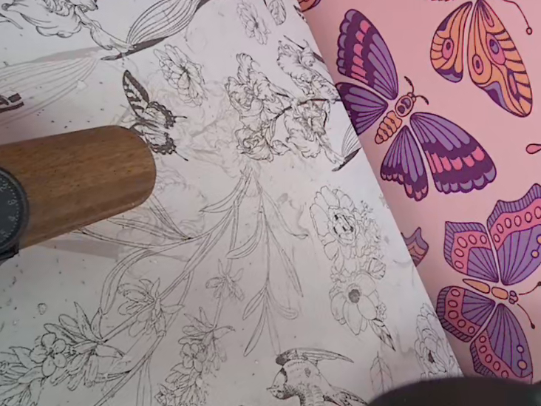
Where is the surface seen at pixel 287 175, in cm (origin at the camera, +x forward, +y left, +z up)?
(57.3, -2.3, 3.0)

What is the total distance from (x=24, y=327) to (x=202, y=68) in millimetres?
303

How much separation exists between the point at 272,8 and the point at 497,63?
12.60 inches

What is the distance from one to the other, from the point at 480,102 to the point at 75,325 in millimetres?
539

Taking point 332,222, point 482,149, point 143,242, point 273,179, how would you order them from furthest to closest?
point 482,149 → point 332,222 → point 273,179 → point 143,242

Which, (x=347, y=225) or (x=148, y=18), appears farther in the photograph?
(x=347, y=225)

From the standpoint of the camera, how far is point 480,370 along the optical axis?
0.691 m

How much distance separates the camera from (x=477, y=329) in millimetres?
685

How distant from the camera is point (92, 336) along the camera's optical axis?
359mm

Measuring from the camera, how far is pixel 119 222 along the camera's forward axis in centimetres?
40.6

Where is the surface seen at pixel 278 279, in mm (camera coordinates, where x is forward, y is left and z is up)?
(497, -11, -70)

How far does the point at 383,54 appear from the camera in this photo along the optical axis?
728 mm

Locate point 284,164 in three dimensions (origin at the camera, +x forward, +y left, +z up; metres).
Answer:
(0.576, -0.019, 0.042)

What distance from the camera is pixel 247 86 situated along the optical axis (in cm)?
58.8

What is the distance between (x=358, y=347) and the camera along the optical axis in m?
0.539

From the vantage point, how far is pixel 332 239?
0.583 m

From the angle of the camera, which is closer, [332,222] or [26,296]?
[26,296]

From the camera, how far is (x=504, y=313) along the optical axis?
0.658 metres

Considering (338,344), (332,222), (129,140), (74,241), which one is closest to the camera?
(129,140)

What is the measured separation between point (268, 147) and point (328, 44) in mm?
300

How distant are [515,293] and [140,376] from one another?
50.4 centimetres

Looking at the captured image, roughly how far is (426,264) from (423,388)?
0.682 meters

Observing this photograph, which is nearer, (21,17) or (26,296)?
(26,296)
